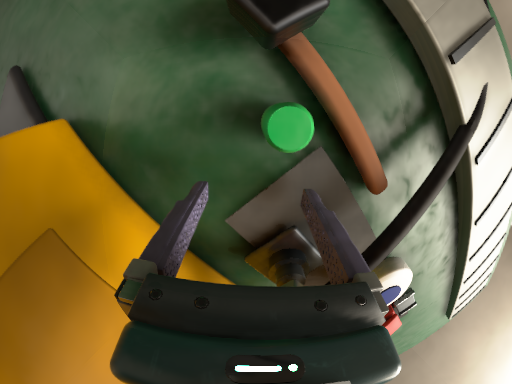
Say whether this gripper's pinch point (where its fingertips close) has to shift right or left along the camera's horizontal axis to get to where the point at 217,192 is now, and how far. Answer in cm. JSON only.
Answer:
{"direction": "left", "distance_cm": 3.7}

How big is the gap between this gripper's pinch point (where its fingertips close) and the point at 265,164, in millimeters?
30

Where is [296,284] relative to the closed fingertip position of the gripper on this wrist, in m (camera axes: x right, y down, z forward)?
(0.037, 0.083, -0.004)

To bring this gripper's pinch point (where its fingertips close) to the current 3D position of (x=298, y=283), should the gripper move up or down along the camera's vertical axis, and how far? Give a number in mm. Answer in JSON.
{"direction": "down", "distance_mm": 84}

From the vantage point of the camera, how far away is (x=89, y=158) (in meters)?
0.155

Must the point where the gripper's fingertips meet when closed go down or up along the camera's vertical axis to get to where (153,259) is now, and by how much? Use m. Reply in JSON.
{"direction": "down", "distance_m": 0.028}

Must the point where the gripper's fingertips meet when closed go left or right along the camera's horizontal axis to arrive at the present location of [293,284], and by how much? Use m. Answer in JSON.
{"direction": "right", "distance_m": 0.035}

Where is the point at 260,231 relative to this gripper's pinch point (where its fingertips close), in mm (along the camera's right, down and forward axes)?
(5, 40, 37)

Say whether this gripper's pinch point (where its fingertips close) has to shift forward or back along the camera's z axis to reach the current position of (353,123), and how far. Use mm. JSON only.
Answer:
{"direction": "back", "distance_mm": 27}

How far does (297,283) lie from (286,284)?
11 millimetres

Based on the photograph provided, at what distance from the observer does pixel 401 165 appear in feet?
0.585

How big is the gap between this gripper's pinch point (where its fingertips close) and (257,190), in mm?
22

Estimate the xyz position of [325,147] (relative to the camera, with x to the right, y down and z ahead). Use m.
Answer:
(0.065, -0.041, 0.172)

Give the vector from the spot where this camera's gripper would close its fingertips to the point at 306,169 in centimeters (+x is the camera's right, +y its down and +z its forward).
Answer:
(4.7, -2.2, 0.9)

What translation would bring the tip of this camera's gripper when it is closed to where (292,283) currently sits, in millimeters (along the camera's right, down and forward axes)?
(34, 83, -2)

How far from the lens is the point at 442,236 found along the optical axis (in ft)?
0.751

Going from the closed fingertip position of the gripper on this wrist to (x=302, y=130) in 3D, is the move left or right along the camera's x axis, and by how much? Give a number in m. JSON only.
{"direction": "right", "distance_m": 0.032}

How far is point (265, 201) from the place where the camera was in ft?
0.625
